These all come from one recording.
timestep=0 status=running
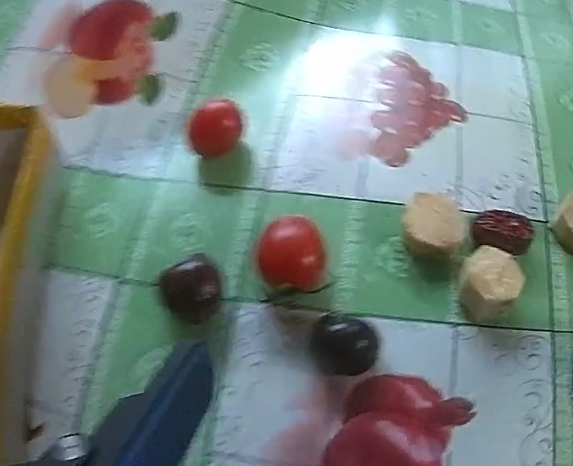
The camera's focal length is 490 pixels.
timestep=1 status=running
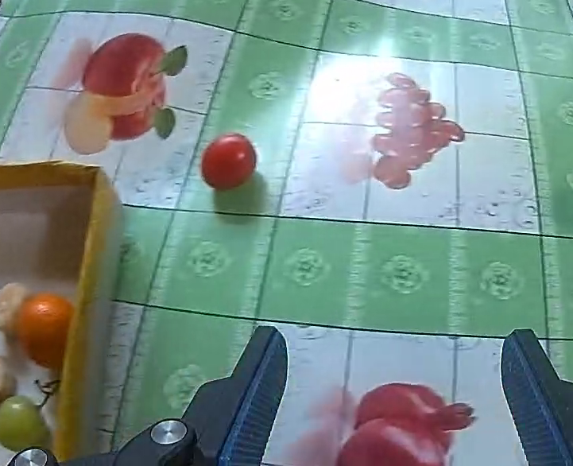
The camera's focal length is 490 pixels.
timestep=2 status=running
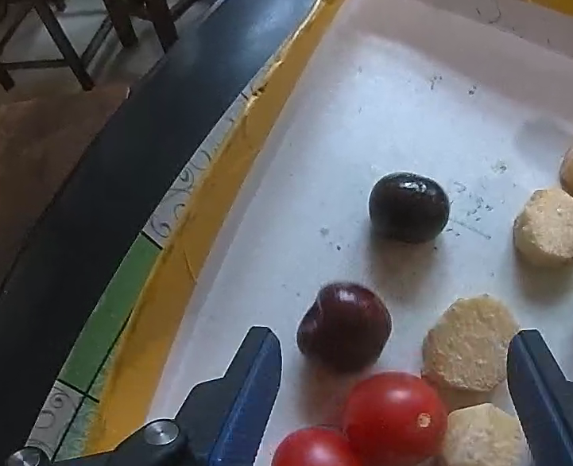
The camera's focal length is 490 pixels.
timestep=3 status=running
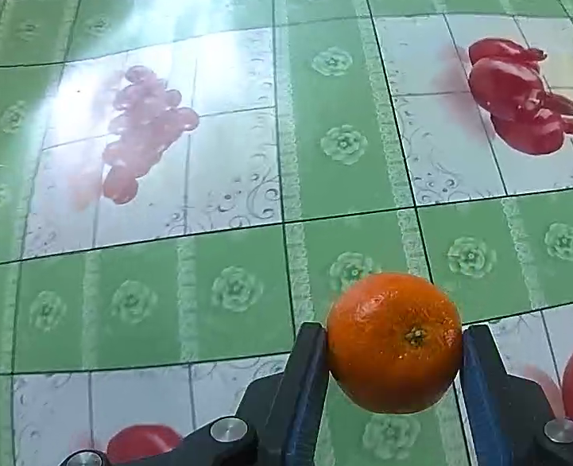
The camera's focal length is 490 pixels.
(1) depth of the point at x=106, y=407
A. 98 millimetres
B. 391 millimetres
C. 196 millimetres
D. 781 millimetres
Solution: C. 196 millimetres
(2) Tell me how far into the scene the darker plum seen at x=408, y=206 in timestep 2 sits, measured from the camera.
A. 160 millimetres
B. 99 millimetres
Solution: A. 160 millimetres
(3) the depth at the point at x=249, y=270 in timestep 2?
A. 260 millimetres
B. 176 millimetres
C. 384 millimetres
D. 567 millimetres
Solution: B. 176 millimetres
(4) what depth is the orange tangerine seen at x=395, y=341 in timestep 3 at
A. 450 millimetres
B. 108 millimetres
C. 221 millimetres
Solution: B. 108 millimetres
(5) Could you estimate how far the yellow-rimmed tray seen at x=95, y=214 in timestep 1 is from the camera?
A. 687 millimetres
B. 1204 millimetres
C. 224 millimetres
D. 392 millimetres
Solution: C. 224 millimetres
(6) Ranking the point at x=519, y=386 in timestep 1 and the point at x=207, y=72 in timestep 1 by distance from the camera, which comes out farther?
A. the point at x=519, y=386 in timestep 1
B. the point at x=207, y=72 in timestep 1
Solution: B. the point at x=207, y=72 in timestep 1
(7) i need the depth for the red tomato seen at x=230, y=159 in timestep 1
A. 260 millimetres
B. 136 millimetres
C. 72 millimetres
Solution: A. 260 millimetres
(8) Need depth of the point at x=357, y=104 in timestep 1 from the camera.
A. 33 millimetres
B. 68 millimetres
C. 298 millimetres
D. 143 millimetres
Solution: C. 298 millimetres
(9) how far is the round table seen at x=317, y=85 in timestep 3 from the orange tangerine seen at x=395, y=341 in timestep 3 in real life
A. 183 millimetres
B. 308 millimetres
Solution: A. 183 millimetres
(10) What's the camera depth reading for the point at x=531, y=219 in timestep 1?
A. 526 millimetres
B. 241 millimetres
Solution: B. 241 millimetres
